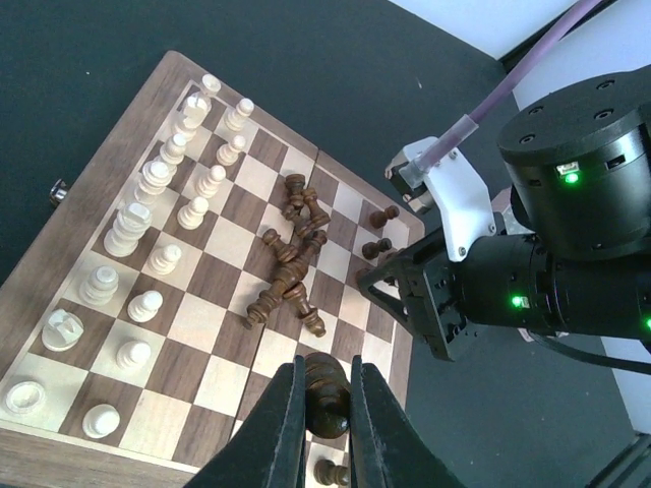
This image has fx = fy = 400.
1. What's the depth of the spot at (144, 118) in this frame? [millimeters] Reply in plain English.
274 mm, roughly.
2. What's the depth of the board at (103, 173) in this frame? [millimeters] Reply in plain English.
246 mm, roughly.
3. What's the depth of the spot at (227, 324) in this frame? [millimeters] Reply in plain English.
262 mm, roughly.
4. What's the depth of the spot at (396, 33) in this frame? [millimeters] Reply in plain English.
576 mm, roughly.
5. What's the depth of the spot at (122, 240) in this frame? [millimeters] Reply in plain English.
219 mm, roughly.
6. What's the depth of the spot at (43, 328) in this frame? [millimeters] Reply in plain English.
204 mm, roughly.
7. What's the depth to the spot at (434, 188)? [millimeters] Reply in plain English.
Approximately 231 mm.
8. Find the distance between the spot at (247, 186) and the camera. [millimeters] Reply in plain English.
That's 306 mm.
